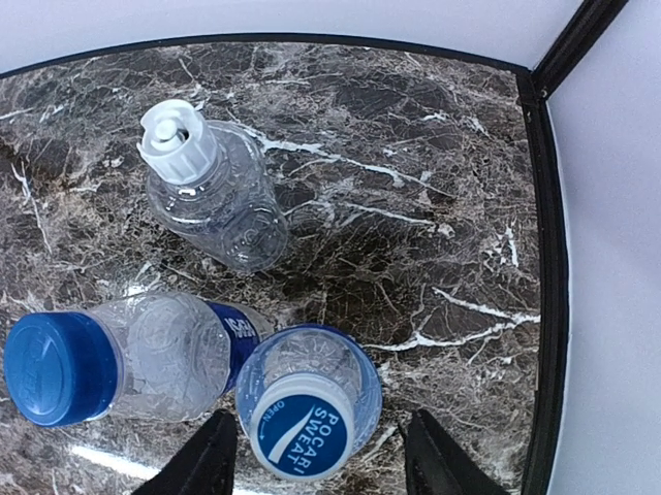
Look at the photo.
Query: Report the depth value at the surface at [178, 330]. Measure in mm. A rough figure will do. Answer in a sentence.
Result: It's roughly 117 millimetres from the lens.
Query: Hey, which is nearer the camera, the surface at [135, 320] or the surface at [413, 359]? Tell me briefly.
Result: Should be the surface at [135, 320].
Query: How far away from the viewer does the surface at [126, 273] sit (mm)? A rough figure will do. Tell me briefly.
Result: Looks like 307 millimetres.
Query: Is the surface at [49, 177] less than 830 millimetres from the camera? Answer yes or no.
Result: yes
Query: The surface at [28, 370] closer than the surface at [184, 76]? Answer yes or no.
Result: yes
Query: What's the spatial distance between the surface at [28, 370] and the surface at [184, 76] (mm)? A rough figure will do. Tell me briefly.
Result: 383 millimetres or so.
